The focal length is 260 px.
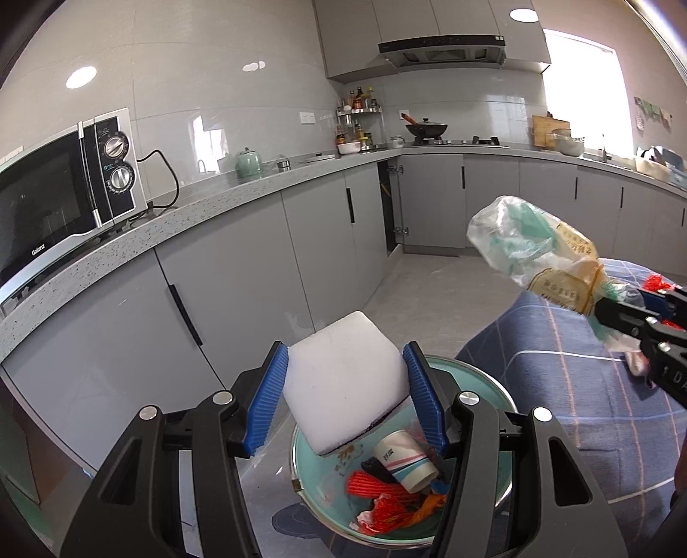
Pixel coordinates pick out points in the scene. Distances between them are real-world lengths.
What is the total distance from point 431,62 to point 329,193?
1.75m

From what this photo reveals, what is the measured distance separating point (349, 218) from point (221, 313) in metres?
0.69

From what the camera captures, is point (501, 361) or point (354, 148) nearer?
point (501, 361)

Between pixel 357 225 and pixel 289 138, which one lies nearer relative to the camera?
pixel 357 225

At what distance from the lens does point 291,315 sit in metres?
0.80

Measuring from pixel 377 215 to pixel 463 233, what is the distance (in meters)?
0.73

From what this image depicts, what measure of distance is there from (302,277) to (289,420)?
1.655ft

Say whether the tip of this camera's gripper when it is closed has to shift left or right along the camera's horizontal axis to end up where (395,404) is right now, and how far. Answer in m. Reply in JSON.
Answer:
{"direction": "right", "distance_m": 0.022}

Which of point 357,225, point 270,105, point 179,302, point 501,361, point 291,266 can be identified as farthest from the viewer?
point 270,105

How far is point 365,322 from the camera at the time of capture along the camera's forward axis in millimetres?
130

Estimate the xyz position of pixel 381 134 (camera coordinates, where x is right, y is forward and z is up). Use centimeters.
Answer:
(34.0, 207.8, 131.4)

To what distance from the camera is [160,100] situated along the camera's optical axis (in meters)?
0.71

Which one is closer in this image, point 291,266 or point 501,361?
point 501,361

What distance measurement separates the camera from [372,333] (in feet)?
0.41

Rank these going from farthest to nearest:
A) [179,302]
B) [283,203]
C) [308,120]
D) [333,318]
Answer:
[308,120], [333,318], [283,203], [179,302]

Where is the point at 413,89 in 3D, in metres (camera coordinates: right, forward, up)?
(0.590, 1.755, 1.634)

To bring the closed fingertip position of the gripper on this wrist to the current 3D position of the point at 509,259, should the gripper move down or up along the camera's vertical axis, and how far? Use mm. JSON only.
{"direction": "up", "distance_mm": 49}

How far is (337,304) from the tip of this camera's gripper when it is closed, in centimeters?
93.9

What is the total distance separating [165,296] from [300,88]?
5.681 ft

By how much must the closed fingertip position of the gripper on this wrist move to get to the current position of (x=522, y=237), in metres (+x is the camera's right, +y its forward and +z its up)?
(0.119, 0.015, 0.065)

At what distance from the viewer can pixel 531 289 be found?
0.14 meters

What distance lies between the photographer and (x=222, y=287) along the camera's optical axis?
55.5cm

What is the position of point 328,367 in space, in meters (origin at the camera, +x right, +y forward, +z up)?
(-0.007, 0.113, -0.038)

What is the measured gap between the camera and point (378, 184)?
133.7 centimetres

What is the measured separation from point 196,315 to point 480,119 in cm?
230.5

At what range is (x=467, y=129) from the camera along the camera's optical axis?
1742mm

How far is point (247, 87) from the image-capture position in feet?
3.61
